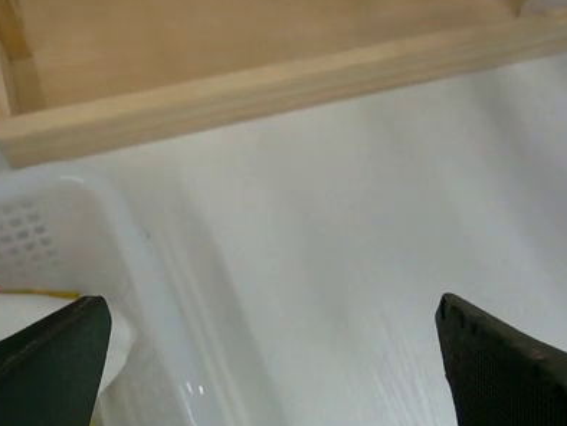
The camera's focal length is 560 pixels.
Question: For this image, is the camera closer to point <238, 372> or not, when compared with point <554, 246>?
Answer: yes

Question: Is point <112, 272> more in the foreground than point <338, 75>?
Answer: yes

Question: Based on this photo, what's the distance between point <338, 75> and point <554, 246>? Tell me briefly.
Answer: The distance is about 228 millimeters.

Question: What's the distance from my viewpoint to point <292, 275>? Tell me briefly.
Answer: 424 millimeters.

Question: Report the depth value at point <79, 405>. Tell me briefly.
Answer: Somewhere near 126 millimeters.

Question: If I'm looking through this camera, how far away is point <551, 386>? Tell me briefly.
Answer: Looks like 86 millimeters.

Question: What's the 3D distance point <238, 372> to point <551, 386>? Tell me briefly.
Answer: 327 millimeters or so.

